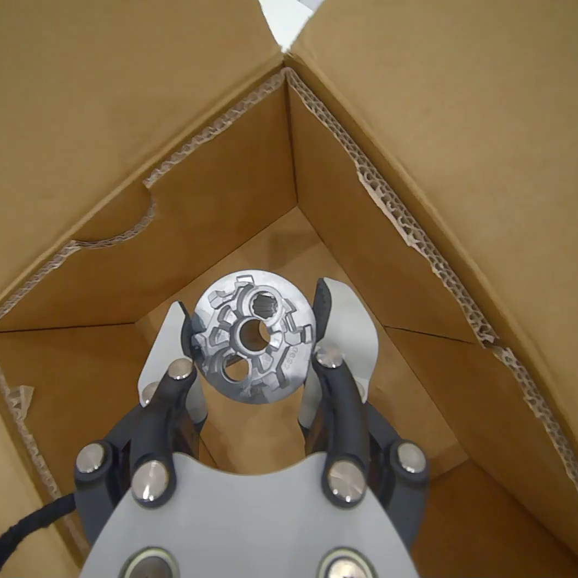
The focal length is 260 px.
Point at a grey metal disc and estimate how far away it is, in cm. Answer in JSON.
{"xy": [279, 364], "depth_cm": 11.7}
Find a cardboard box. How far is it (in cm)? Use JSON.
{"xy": [412, 164], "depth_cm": 9.6}
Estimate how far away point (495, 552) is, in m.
0.153
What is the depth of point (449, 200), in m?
0.092
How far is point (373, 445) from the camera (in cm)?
7.3
